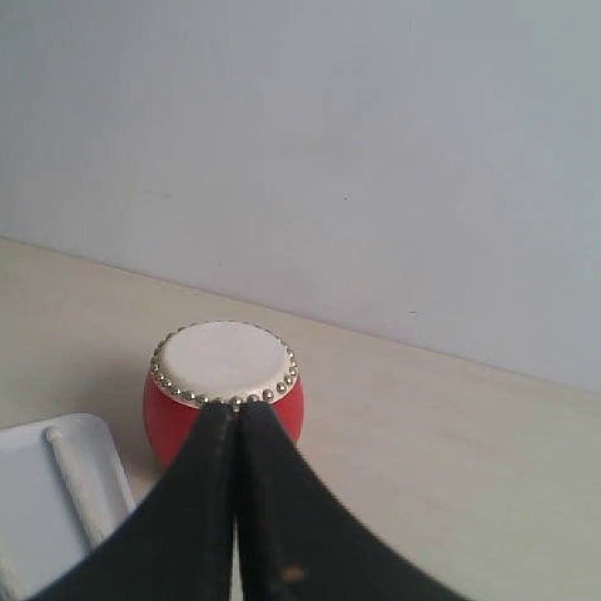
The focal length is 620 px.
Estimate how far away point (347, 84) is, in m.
0.64
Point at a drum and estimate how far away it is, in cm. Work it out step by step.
Position in the image: (237, 363)
Opposite edges: (143, 401), (296, 372)
Size in pixels = √((296 - 143)² + (401 - 372)²) = 156 px
Real size ≈ 13.0 cm
Depth = focal length · real size / size in pixels = 620 · 13.0 / 156 = 51.7 cm
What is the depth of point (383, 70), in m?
0.62
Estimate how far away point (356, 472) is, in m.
0.54
